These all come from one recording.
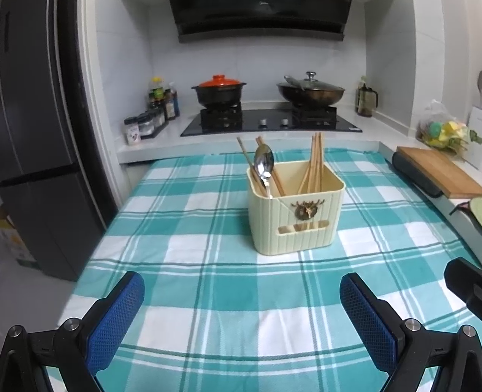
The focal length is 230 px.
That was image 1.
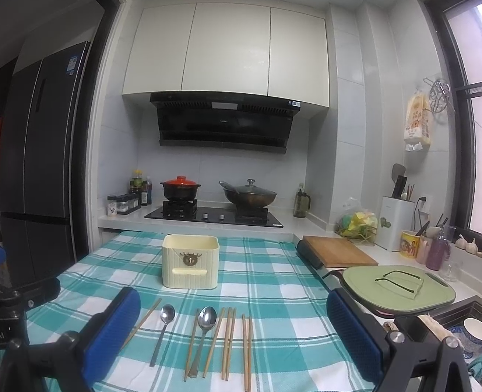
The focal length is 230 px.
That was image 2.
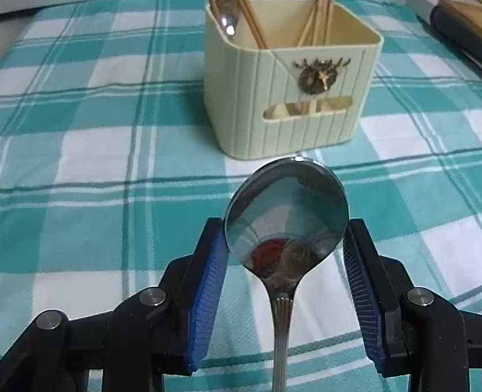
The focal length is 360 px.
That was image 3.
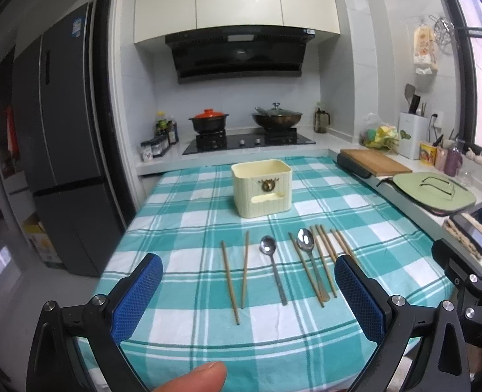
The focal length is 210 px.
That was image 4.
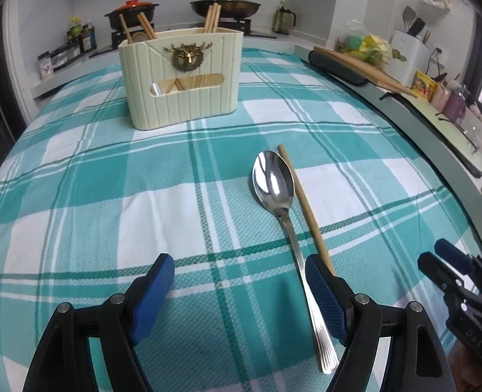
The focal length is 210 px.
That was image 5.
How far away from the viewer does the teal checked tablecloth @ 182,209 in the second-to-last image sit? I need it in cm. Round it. 64
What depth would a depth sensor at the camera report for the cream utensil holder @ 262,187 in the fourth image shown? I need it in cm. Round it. 54
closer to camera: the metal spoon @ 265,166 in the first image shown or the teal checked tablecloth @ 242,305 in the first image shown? teal checked tablecloth
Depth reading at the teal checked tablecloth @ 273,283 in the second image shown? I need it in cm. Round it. 66
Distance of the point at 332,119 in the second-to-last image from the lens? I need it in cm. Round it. 127
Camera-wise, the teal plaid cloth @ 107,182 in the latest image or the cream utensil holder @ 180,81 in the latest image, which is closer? teal plaid cloth
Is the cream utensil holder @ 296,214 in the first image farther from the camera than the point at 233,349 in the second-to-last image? Yes
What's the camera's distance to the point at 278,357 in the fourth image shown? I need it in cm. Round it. 23
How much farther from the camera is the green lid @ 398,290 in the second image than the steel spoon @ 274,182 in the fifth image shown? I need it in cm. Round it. 27
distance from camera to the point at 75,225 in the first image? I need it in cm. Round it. 91
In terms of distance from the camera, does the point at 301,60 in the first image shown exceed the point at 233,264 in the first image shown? Yes
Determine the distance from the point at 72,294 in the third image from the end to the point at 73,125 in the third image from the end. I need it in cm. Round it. 20
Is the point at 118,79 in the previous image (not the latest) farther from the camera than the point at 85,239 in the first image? No
